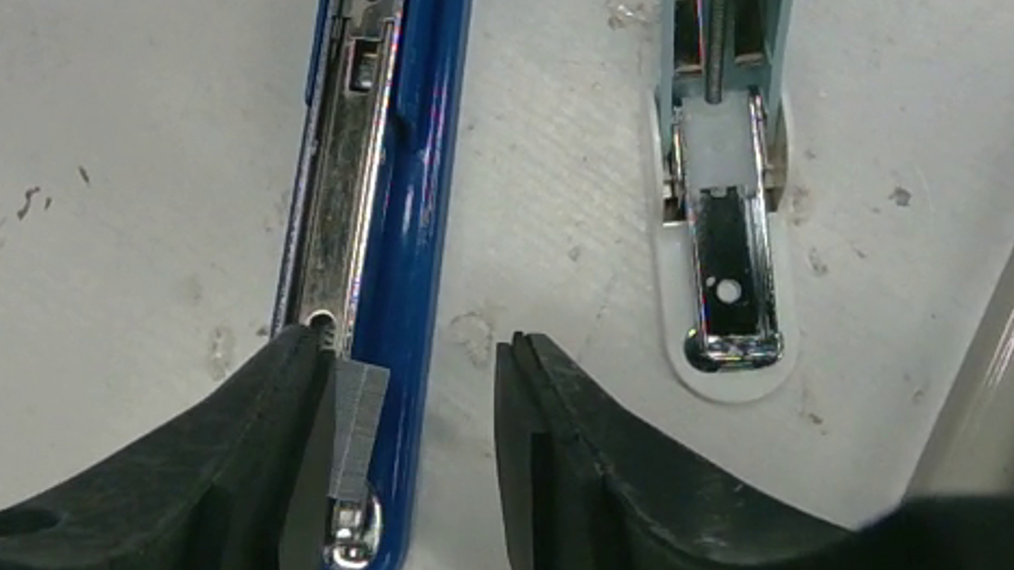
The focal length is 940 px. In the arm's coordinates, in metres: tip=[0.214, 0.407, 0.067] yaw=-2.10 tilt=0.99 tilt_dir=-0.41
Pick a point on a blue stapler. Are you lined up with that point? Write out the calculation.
Blue stapler: at (365, 239)
Where the gripper would land, going straight down: (464, 343)
Gap right in the picture ≈ -0.017 m
Gap up in the picture ≈ 0.021 m
Picture right, in the arm's axes = (cos(yaw), sin(yaw)) = (cos(-2.10), sin(-2.10)) = (-0.505, -0.863)
Picture up, in the arm's axes = (-sin(yaw), cos(yaw)) = (0.863, -0.505)
Move = gap right * picture right + gap up * picture up = -0.017 * (-0.505, -0.863) + 0.021 * (0.863, -0.505) = (0.027, 0.004) m
Goal = tip + move = (0.214, 0.407) + (0.027, 0.004) = (0.241, 0.411) m
Distance to move = sqrt(0.027^2 + 0.004^2) = 0.027 m
Lined up (within 0.02 m)? 0.027 >= 0.02, so no
